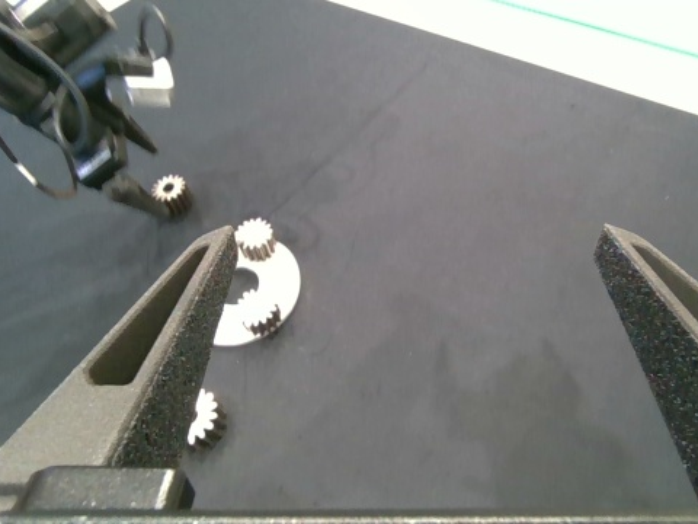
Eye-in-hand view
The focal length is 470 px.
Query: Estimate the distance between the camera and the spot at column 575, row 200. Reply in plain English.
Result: Relative to the camera, the spot at column 575, row 200 sits at a depth of 22.1 inches.
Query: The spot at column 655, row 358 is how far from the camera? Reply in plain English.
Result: The depth at the spot at column 655, row 358 is 3.8 inches.
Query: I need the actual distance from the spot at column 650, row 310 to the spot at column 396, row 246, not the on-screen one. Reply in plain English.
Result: The vector from the spot at column 650, row 310 to the spot at column 396, row 246 has a length of 17.8 inches.
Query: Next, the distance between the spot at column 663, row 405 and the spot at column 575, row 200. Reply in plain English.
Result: Going straight from the spot at column 663, row 405 to the spot at column 575, row 200 covers 20.6 inches.
